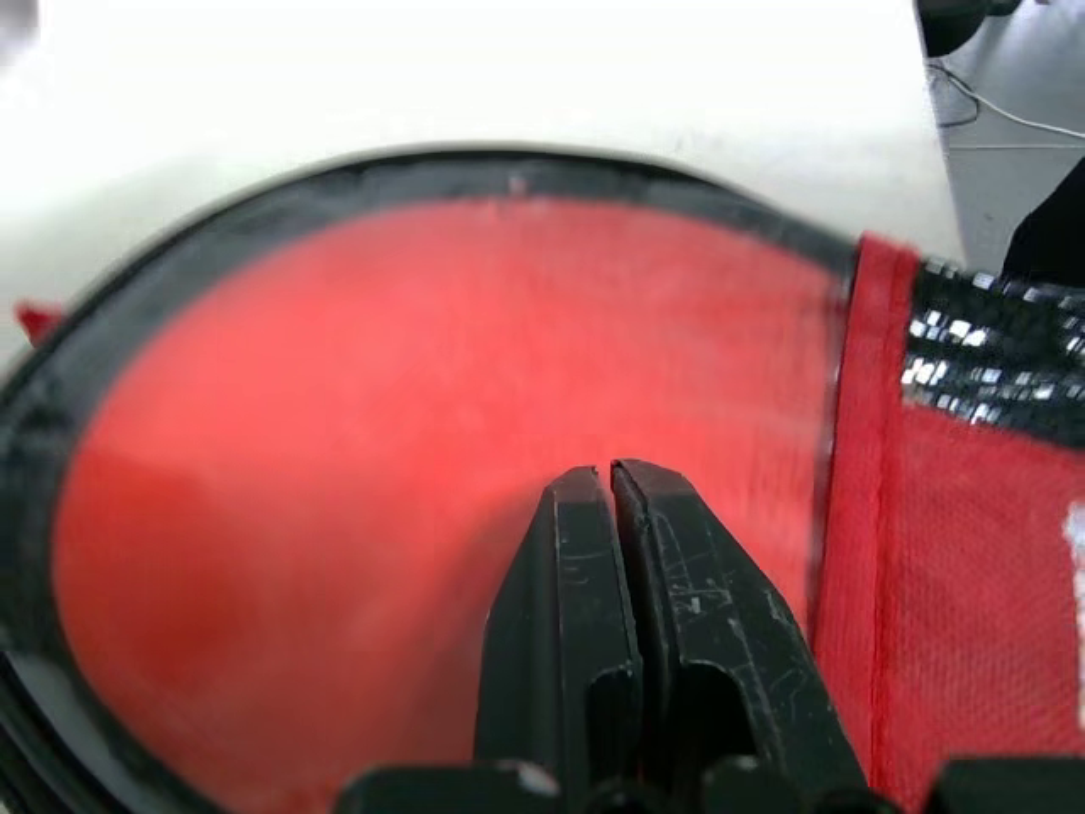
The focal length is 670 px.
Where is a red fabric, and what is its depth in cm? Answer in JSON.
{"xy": [946, 643], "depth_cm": 9.6}
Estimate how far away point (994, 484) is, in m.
0.111
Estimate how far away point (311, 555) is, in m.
0.107
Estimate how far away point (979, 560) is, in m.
0.103
